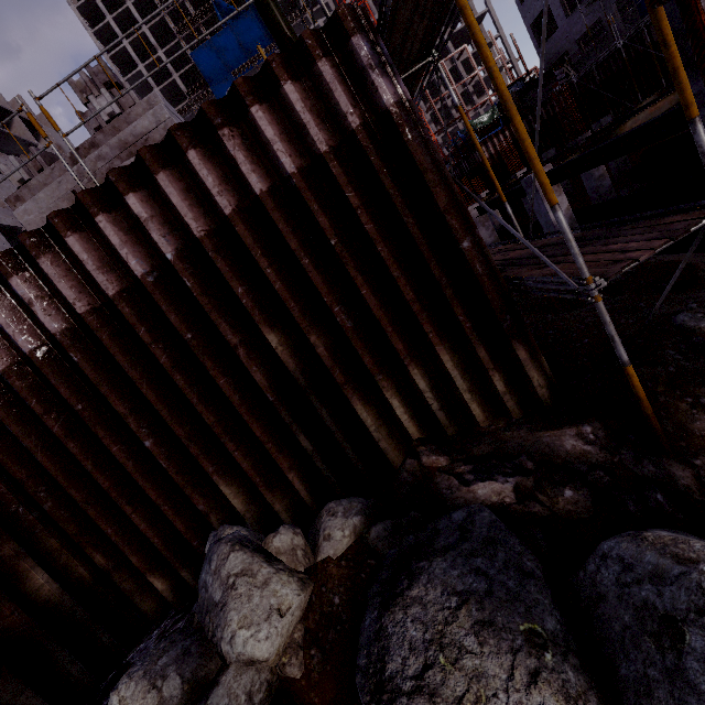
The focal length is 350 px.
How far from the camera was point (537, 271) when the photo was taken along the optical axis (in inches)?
199

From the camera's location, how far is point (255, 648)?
11.0 feet

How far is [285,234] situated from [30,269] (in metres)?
3.61

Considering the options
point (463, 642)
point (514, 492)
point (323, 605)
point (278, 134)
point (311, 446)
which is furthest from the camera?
point (311, 446)

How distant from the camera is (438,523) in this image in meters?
3.92

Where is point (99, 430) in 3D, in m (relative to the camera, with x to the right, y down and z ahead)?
(-3.80, 1.17, 5.30)

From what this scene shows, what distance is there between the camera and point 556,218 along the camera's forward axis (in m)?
3.55

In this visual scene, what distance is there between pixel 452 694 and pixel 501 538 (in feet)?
4.70

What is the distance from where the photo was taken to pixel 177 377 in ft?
17.0

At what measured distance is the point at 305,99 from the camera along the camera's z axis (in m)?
4.50

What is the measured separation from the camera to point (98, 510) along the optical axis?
18.5 ft

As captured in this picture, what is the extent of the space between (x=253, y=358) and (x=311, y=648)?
139 inches

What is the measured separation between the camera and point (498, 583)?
3.09 m

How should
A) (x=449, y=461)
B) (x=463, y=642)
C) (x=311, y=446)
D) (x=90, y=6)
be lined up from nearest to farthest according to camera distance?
(x=463, y=642) < (x=449, y=461) < (x=311, y=446) < (x=90, y=6)

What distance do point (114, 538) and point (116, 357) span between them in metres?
3.03

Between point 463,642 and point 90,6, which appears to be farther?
point 90,6

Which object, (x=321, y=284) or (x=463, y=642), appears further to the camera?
(x=321, y=284)

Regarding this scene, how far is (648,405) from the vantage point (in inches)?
157

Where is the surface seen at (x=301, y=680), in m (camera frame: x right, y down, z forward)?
(-0.52, 3.30, 3.55)

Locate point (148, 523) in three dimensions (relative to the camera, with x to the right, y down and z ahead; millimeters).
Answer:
(-3306, 2771, 5703)

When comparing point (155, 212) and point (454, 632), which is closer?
point (454, 632)

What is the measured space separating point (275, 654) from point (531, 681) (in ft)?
7.99

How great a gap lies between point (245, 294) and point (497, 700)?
4.75m
